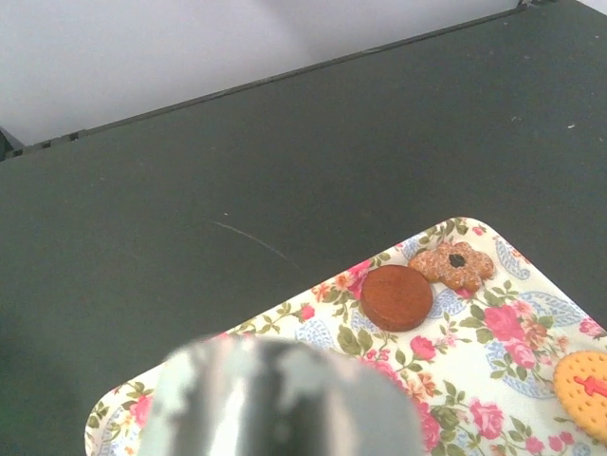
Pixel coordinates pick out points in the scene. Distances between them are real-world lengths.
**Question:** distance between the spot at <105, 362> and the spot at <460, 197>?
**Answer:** 0.293 m.

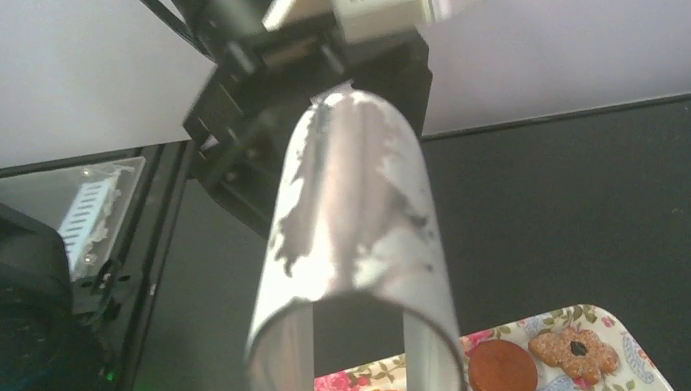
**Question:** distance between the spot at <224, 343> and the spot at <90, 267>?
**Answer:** 0.171 m.

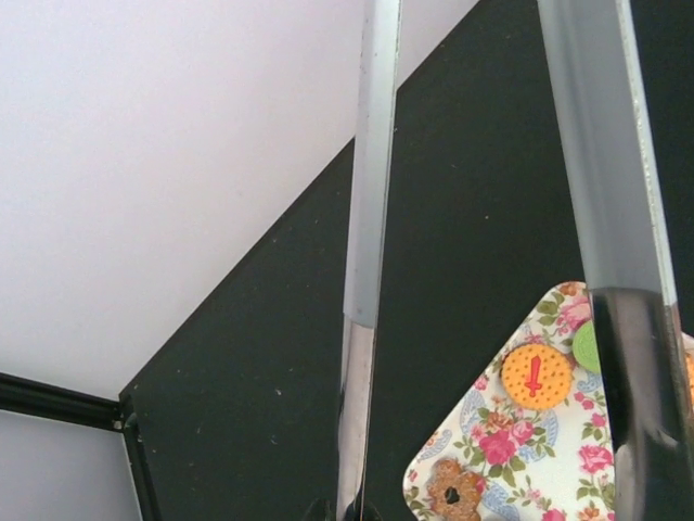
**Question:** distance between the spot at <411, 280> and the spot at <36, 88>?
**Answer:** 0.384 m.

